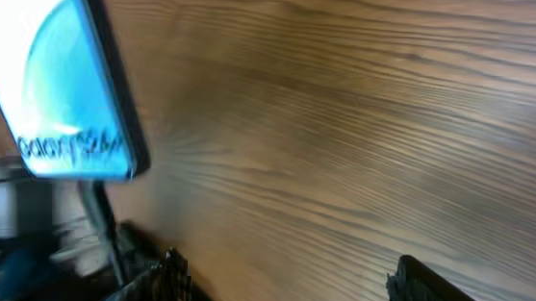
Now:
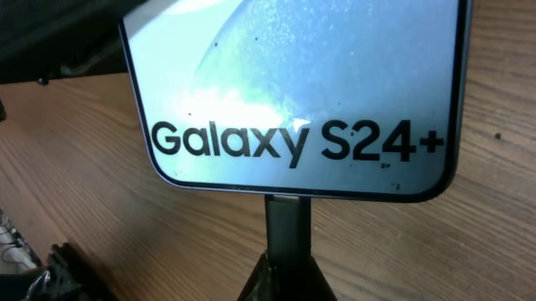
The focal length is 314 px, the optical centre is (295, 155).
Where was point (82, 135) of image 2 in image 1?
hidden
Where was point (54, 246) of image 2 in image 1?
[115, 222]
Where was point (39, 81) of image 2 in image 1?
moved
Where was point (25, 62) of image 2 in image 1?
moved
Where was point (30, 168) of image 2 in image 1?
hidden
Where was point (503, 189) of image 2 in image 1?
[425, 105]
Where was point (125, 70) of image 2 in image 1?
moved
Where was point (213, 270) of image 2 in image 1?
[221, 221]
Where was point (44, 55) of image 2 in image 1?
moved
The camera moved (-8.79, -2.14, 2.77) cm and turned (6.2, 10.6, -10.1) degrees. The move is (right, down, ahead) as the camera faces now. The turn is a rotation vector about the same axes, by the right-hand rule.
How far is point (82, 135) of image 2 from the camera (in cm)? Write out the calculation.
Same point in image 1: hidden, so can't triangulate
Estimated depth: about 44.6 cm
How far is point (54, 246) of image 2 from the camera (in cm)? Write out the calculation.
Same point in image 1: (115, 222)
Lens distortion: small
Corrected for the turn = (115, 222) rotated by (-6.2, -10.6, 10.1) degrees = (7, 227)
Shift in x = 7 - 54 = -47 px
Pixels from centre = 7 - 295 = -288 px
Depth = (focal length * move right - pixels from centre * move ahead) / shift = (314 * (-8.79) - (-288) * 2.77) / (-47) = (-2760.06 - (-797.76)) / (-47) = -1962.3 / (-47) = 41.8 cm
